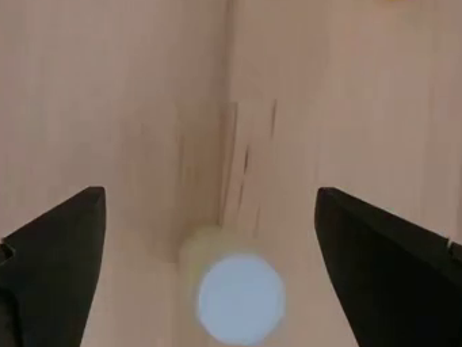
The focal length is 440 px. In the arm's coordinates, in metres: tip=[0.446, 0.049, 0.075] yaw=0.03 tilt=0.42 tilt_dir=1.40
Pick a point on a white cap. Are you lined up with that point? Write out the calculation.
White cap: at (241, 294)
Spot straight below the gripper: (187, 181)
Gap right in the picture ≈ 0.009 m
Gap up in the picture ≈ -0.028 m
Picture right, in the arm's axes = (cos(yaw), sin(yaw)) = (cos(0.03), sin(0.03)) = (1.000, 0.030)
Picture up, in the arm's axes = (-sin(yaw), cos(yaw)) = (-0.030, 1.000)
Move = gap right × picture right + gap up × picture up = 0.009 × (1.000, 0.030) + (-0.028) × (-0.030, 1.000) = (0.010, -0.028) m
Goal = tip + move = (0.446, 0.049) + (0.010, -0.028) = (0.456, 0.021) m
Length of the move = √(0.010² + (-0.028)²) = 0.030 m
Lined up (within 0.02 m)? 0.030 ≥ 0.02, so no
